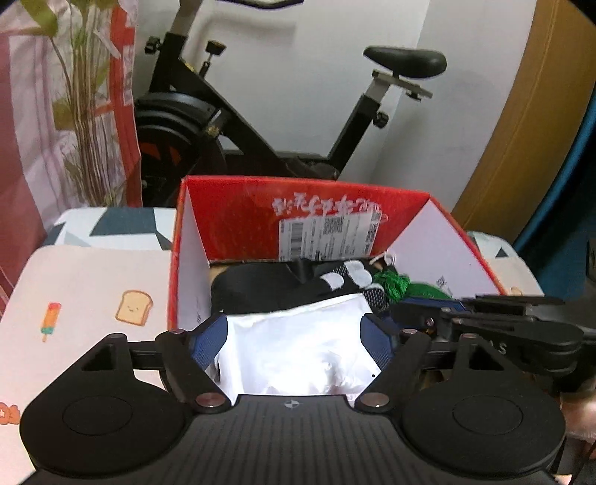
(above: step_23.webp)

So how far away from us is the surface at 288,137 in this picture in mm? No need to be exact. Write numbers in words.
one thousand twenty millimetres
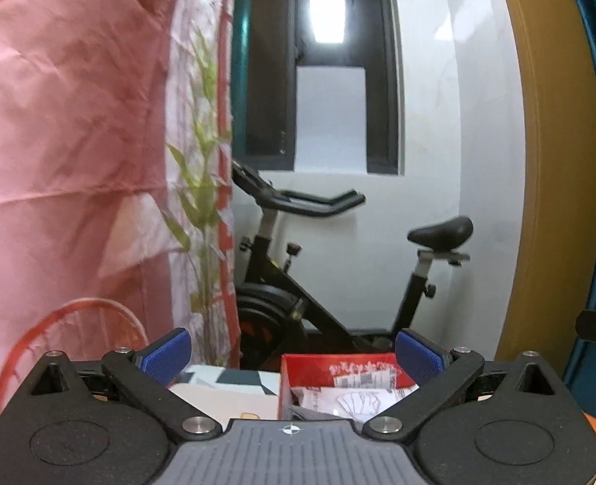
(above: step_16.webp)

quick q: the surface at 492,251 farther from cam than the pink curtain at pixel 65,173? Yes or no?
yes
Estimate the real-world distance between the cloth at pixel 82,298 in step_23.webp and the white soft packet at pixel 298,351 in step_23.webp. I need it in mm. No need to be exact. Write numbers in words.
two hundred fifty-eight millimetres
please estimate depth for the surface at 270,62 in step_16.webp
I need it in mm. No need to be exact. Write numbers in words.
one thousand three hundred ninety-nine millimetres
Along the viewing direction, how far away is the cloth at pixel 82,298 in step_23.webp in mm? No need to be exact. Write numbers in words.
two hundred fifty-six millimetres
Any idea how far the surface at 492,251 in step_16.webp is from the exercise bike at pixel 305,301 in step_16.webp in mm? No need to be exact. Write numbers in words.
six hundred ninety millimetres
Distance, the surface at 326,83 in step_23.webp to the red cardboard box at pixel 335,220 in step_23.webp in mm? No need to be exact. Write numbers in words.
eight hundred eleven millimetres
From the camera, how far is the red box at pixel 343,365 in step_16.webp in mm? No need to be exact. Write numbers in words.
five hundred seventy-eight millimetres
